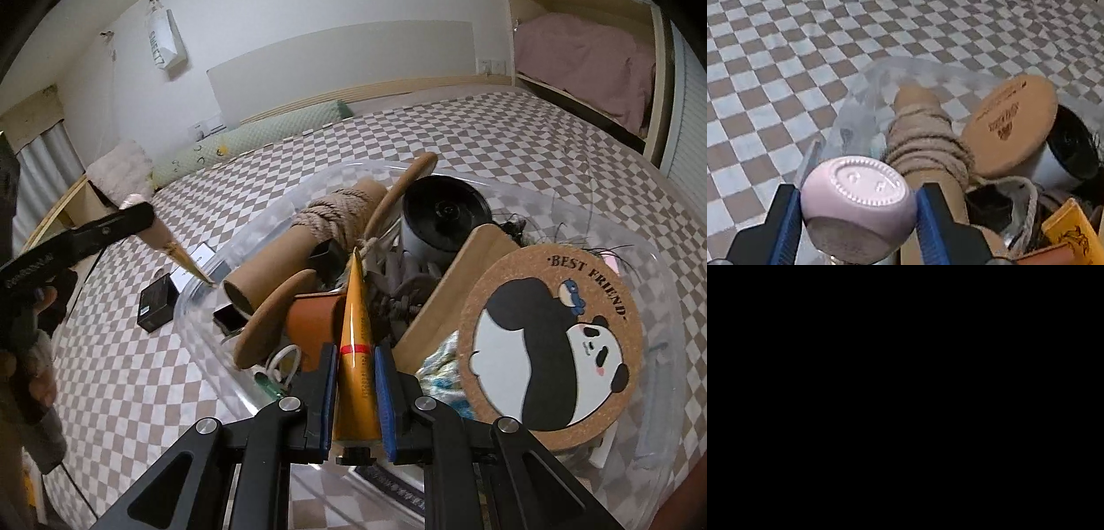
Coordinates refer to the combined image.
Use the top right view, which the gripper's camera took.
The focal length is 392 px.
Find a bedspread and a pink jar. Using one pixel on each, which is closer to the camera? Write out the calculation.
Bedspread: at (732, 16), depth ≈ 69.3 cm
Pink jar: at (860, 207), depth ≈ 10.1 cm
Compare the depths: 10.1 < 69.3
Answer: pink jar
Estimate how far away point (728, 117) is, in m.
0.509
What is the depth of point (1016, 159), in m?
0.252
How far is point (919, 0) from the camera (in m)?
0.852
